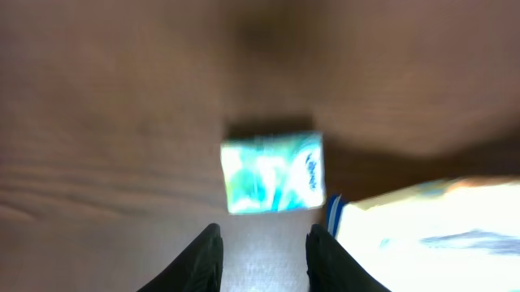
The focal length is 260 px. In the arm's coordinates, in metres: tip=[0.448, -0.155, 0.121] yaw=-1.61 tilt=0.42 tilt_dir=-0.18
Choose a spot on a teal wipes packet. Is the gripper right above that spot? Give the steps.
Teal wipes packet: at (271, 165)
Where the gripper would land: (252, 188)
Error right in the image ≈ 0.013 m
Error up in the image ≈ 0.018 m
Image right, in the arm's axes = (cos(yaw), sin(yaw)) = (cos(-1.61), sin(-1.61)) = (-0.039, -0.999)
Image up, in the arm's axes = (-sin(yaw), cos(yaw)) = (0.999, -0.039)
Move = error right · image right + error up · image up = 0.013 · (-0.039, -0.999) + 0.018 · (0.999, -0.039) = (0.017, -0.014) m
Target = tip + move = (0.448, -0.155) + (0.017, -0.014) = (0.465, -0.169) m
Distance to move = √(0.017² + (-0.014)²) = 0.022 m
Lined up (within 0.02 m)? 0.022 ≥ 0.02, so no
